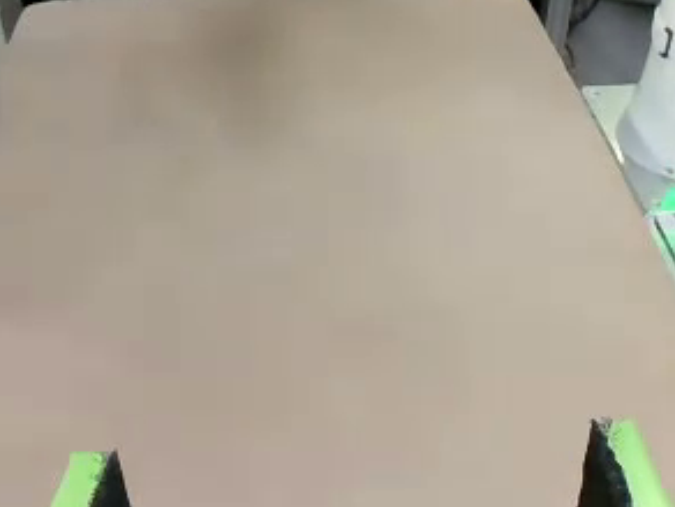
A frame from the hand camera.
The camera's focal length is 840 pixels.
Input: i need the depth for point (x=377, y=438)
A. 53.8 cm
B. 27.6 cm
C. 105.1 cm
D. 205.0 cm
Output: A.
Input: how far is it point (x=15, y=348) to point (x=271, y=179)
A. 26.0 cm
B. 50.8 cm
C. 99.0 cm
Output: A.
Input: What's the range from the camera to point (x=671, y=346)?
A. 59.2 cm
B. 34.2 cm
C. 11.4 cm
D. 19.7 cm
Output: A.
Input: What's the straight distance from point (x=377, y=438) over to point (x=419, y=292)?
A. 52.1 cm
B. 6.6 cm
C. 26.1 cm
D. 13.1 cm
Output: D.
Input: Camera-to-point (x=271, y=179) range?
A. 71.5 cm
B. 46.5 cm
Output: A.
